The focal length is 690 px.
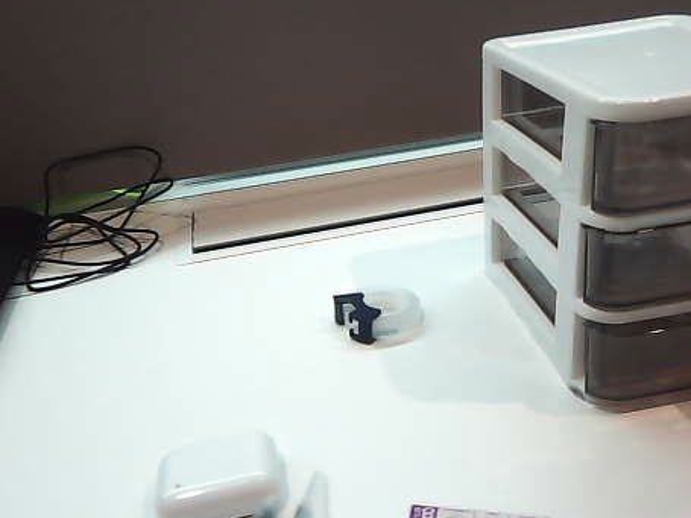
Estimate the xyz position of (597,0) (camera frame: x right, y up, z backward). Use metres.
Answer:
(0.237, 0.243, -0.647)

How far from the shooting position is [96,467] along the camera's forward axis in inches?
13.81

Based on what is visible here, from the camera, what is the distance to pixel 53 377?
425 millimetres

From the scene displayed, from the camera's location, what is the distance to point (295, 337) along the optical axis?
43.6 centimetres

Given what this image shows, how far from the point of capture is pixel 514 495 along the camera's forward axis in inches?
12.04

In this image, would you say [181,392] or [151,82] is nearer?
[181,392]

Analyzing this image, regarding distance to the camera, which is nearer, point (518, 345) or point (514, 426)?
point (514, 426)

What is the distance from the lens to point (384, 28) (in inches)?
24.53

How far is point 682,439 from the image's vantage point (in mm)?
326

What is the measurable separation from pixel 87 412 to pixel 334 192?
1.062ft

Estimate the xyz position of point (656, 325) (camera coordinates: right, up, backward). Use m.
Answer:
(0.151, -0.032, -0.335)

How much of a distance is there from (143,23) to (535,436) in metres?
0.46

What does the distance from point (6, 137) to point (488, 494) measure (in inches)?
20.33

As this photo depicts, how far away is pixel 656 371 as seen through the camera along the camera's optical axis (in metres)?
0.34

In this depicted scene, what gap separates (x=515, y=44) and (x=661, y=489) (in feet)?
0.82

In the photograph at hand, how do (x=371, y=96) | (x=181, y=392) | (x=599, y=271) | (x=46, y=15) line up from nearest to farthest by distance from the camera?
1. (x=599, y=271)
2. (x=181, y=392)
3. (x=46, y=15)
4. (x=371, y=96)

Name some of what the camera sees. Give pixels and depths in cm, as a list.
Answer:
- small white rounded case (220, 482): 30.4 cm

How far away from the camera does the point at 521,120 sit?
396mm
